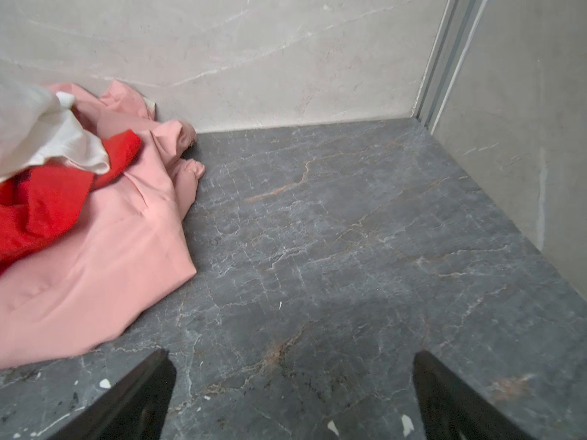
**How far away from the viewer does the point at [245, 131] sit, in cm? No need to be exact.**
41 centimetres

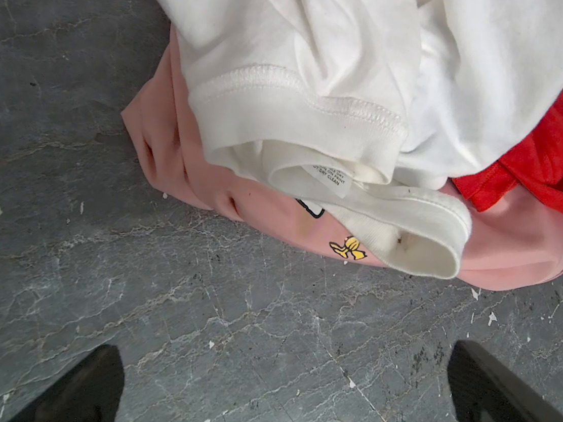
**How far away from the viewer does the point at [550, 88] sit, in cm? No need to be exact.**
16 centimetres

